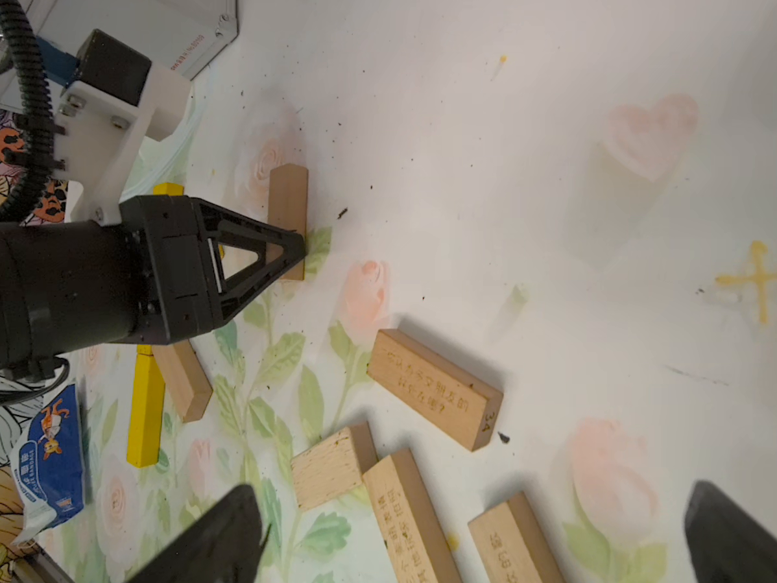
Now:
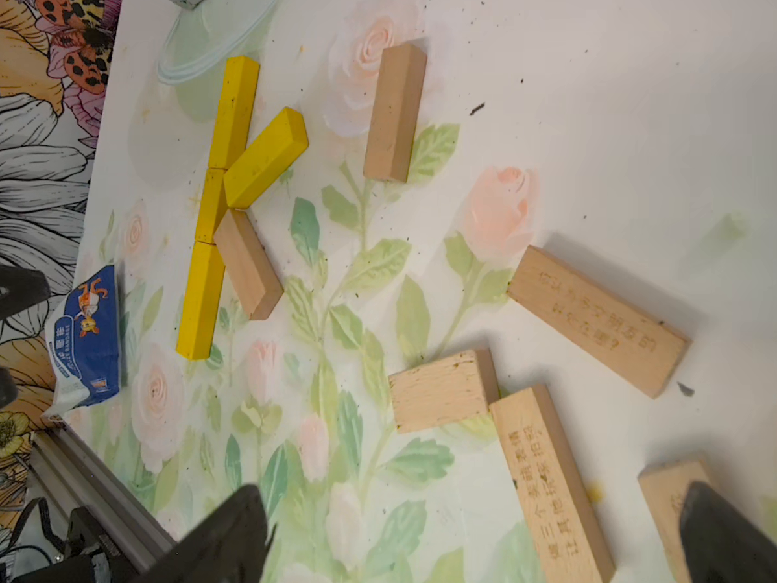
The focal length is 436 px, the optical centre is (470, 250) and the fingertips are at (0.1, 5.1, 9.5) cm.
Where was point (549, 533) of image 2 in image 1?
out of view
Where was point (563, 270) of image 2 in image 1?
[402, 349]
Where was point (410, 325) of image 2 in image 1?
[309, 409]
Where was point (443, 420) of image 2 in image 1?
[333, 494]
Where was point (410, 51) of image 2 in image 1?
[292, 167]
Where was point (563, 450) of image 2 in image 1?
[423, 506]
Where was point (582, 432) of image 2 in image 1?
[438, 488]
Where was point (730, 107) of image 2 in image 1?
[509, 198]
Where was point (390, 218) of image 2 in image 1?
[288, 314]
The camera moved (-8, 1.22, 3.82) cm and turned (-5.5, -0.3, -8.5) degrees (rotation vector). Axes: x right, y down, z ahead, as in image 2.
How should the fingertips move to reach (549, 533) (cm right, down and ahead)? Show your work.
Same point in image 1: out of view, so can't triangulate
Depth ~ 18.5 cm
Right of the camera ~ 3.4 cm
Down from the camera ~ 11.2 cm
Offset = (right, down, depth) - fingertips = (3.4, 11.2, 18.5) - (0.1, 5.1, 9.5) = (3.3, 6.1, 9.0) cm
Between the fingers? no
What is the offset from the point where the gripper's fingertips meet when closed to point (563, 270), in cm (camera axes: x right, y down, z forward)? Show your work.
Same point in image 1: (402, 349)
Lens distortion: small
Without the rotation = (402, 349) rotated by (5.5, 0.3, 8.5) degrees = (395, 295)
Disparity in x = 395 - 563 = -168 px
Pixels from centre = 395 - 470 = -75 px
Depth = (focal length * move right - pixels from centre * move ahead) / disparity = (436 * (-8) - (-75) * 3.82) / (-168) = (-3488 - (-286.5)) / (-168) = -3201.5 / (-168) = 19.1 cm
Right of the camera = (x - centre x) * depth / focal length = (563 - 470) * 19.1 / 436 = 4.1 cm
Down from the camera = (y - centre y) * depth / focal length = (270 - 250) * 19.1 / 436 = 0.9 cm
Offset = (right, down, depth) - fingertips = (4.1, 0.9, 19.1) - (0.1, 5.1, 9.5) = (4.0, -4.2, 9.6) cm
Between the fingers? no
